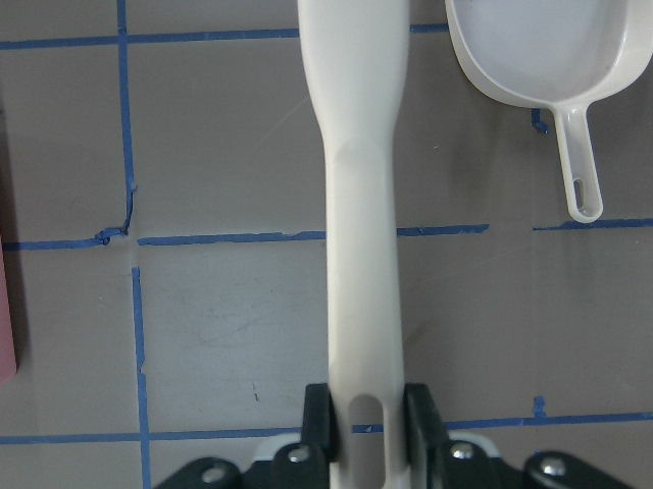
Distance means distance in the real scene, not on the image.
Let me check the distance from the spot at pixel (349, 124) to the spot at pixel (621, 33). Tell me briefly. roughly 57 centimetres
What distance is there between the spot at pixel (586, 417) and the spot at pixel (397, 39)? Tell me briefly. Around 59 centimetres.
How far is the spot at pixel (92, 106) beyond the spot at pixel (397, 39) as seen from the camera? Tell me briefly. 41 centimetres.
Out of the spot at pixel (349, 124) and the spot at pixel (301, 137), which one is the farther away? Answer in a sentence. The spot at pixel (301, 137) is the farther one.
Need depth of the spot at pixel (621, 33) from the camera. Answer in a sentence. The spot at pixel (621, 33) sits about 55 centimetres away.
